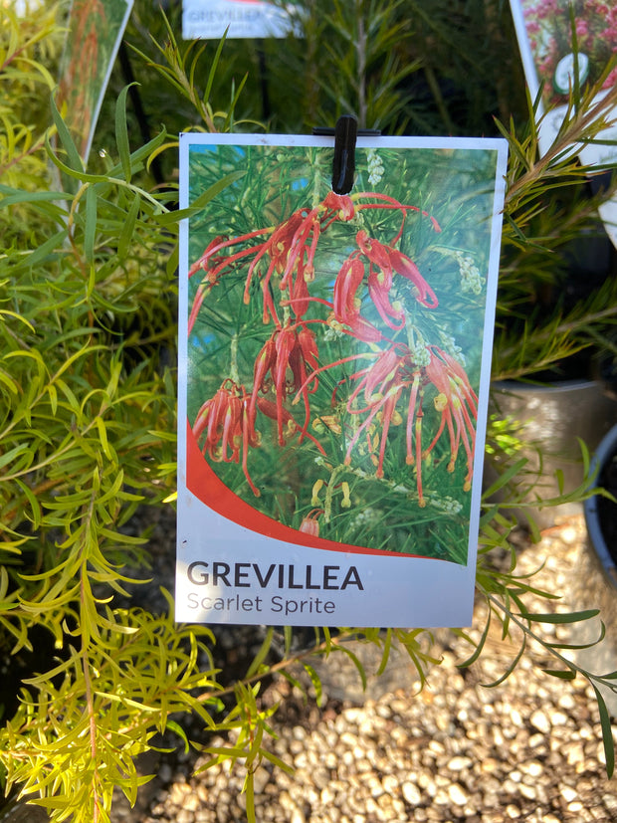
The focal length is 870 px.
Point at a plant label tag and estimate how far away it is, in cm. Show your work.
Position in the image: (331, 376)
Opposite edges: (319, 623), (363, 137)
Apparent span = √((363 - 319)² + (623 - 137)²) = 488 px
Real span ≈ 13.8 cm
Distance = focal length · real span / apparent span = 870 · 13.8 / 488 = 24.6 cm
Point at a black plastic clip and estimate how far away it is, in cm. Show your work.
Position in the image: (344, 154)
Opposite edges: (341, 193), (347, 114)
Apparent span = √((347 - 341)² + (193 - 114)²) = 79 px
Real span ≈ 2.1 cm
Distance = focal length · real span / apparent span = 870 · 2.1 / 79 = 23.1 cm
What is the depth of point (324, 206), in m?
0.238
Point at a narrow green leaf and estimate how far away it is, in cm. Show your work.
Position in the image: (122, 132)
Opposite edges: (122, 89), (127, 182)
Apparent span = √((127 - 122)² + (182 - 89)²) = 93 px
Real span ≈ 2.2 cm
Distance = focal length · real span / apparent span = 870 · 2.2 / 93 = 20.6 cm
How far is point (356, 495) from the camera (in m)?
0.253
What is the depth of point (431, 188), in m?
0.238
